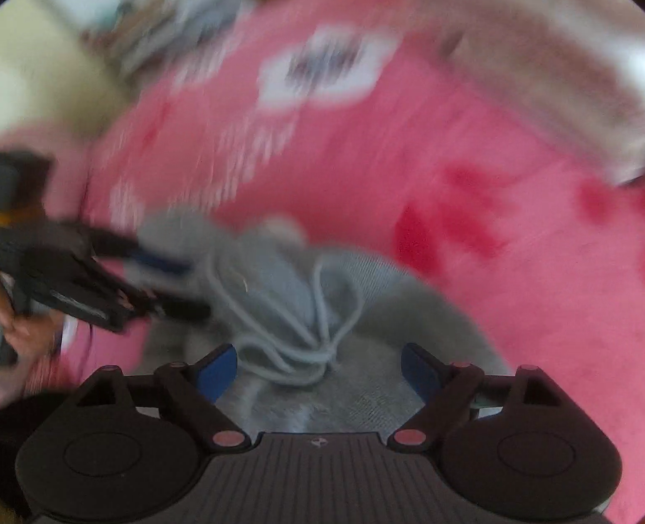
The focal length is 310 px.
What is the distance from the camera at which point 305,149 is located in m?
0.314

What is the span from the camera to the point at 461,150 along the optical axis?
253mm

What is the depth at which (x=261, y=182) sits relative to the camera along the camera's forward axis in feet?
1.040

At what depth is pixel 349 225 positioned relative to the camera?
0.258 metres

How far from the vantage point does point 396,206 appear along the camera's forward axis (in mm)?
250

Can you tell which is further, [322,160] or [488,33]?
[322,160]

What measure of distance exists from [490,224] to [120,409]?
0.249 meters

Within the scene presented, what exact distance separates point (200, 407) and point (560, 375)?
0.215 meters

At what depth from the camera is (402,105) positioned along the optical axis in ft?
0.975

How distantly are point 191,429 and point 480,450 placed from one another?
2.54 inches

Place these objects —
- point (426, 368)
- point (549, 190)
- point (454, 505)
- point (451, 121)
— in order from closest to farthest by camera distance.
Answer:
1. point (454, 505)
2. point (426, 368)
3. point (549, 190)
4. point (451, 121)

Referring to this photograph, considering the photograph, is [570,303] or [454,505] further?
[570,303]

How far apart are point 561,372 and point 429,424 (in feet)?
0.559

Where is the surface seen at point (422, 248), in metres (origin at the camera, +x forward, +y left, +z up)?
(0.229, -0.076, 0.011)

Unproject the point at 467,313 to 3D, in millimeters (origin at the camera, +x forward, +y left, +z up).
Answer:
(199, -102, -35)

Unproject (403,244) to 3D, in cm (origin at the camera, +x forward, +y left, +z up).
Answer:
(23.5, -6.2, 1.3)

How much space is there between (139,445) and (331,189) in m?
0.259

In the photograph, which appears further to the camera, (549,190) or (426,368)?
(549,190)

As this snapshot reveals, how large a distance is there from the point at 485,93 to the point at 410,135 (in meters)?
0.101

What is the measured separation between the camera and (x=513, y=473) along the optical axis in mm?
41

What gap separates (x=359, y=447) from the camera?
0.181 feet

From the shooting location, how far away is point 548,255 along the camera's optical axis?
0.623ft

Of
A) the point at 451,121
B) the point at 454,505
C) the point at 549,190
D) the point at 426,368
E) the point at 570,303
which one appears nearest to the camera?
the point at 454,505
